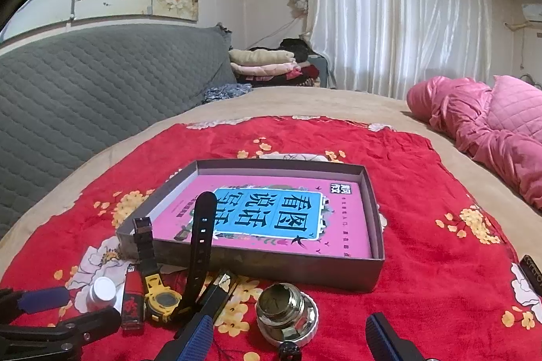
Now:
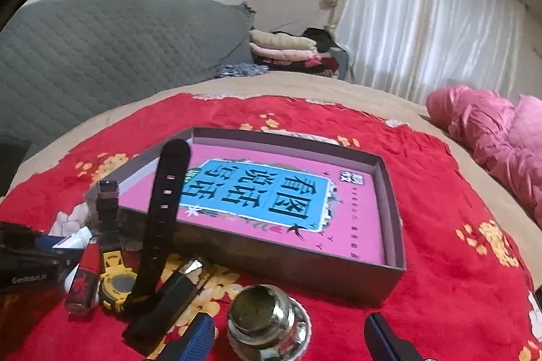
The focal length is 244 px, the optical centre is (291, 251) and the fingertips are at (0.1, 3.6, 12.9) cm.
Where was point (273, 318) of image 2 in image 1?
[289, 305]
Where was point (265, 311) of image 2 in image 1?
[282, 303]
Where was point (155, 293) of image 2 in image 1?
[195, 304]
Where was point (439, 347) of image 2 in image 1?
[424, 318]
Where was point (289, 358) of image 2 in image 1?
[304, 334]
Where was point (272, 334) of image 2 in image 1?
[289, 317]
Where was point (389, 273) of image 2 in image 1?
[375, 264]
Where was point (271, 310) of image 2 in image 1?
[287, 300]
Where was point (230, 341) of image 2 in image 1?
[260, 328]
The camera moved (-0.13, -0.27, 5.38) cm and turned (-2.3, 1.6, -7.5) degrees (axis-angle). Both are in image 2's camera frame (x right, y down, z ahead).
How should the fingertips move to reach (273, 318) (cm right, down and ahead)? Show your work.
In image 1: (289, 305)
Lens distortion: small
Corrected for the turn = (289, 305) rotated by (2.3, -1.6, 7.5) degrees = (276, 294)
Disparity in y = 294 - 318 = -24 px
Pixels from centre = 294 - 251 = 43 px
Depth = (focal length * move down - pixels from centre * move ahead) / disparity = (244 * (-0.27) - 43 * 5.38) / (-24) = (-65.88 - 231.34) / (-24) = -297.22 / (-24) = 12.4 cm
Right of the camera = (x - centre x) * depth / focal length = (273 - 291) * 12.4 / 244 = -0.9 cm
Down from the camera = (y - centre y) * depth / focal length = (318 - 251) * 12.4 / 244 = 3.4 cm
From the fingertips = (right, down, depth) - fingertips = (-0.9, 3.4, 12.4) - (0.1, 3.6, 12.9) = (-1.0, -0.2, -0.5) cm
Between the fingers? yes
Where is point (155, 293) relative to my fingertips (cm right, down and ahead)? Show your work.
In image 1: (195, 304)
Lens distortion: too large to triangulate
Estimated depth ≈ 14.7 cm
Right of the camera ≈ -9.3 cm
Down from the camera ≈ 2.9 cm
From the fingertips = (right, down, depth) - fingertips = (-9.3, 2.9, 14.7) - (0.1, 3.6, 12.9) = (-9.4, -0.7, 1.8) cm
Between the fingers? no
